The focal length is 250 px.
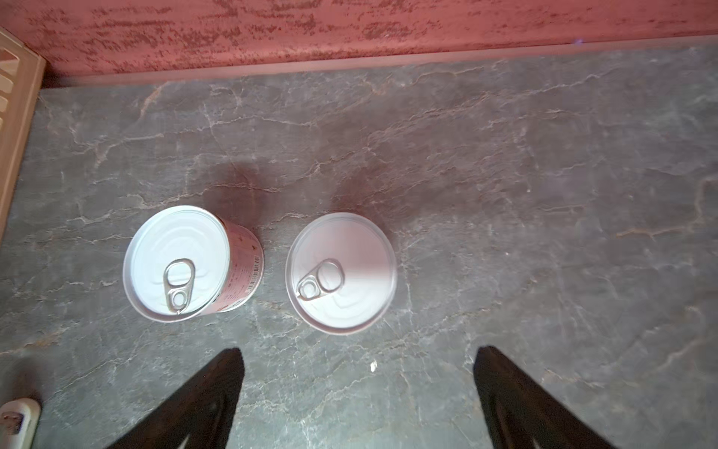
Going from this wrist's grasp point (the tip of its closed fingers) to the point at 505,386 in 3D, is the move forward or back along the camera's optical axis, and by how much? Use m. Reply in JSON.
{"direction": "back", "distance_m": 0.020}

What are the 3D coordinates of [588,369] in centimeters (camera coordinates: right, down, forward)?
(19.1, 11.4, 20.5)

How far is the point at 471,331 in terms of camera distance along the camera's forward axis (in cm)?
21.5

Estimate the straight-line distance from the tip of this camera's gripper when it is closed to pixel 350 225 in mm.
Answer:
93

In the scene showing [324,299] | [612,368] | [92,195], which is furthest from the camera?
[92,195]

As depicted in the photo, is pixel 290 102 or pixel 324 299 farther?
pixel 290 102

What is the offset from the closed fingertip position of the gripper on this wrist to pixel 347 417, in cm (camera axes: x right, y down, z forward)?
(-0.7, 9.9, 10.9)

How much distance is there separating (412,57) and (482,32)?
0.081m

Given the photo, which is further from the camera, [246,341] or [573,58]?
[573,58]

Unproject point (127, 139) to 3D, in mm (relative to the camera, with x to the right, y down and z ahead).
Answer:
(-243, -80, 268)

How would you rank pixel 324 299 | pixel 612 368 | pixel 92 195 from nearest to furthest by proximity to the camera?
pixel 324 299 → pixel 612 368 → pixel 92 195

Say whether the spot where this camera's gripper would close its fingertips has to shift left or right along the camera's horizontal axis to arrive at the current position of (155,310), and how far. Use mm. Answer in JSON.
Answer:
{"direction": "left", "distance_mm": 136}

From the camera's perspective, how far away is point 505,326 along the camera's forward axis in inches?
8.45

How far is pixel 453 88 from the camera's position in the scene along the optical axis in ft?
0.877

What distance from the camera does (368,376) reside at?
0.210 m

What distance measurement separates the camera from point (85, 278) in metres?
0.236

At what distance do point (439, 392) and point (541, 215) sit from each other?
6.83 inches

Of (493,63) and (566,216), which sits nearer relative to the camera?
(566,216)

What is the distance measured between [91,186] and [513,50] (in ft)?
1.543

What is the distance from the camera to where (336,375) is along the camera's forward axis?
0.211 m

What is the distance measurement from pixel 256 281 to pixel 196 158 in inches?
5.47

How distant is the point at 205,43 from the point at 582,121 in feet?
1.341

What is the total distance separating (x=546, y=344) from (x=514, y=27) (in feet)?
1.001

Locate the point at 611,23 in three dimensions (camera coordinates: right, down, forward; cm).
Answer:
(28.8, -20.6, 28.1)

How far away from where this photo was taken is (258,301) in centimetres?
22.7

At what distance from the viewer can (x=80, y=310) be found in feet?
0.754

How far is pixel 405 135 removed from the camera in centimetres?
25.7
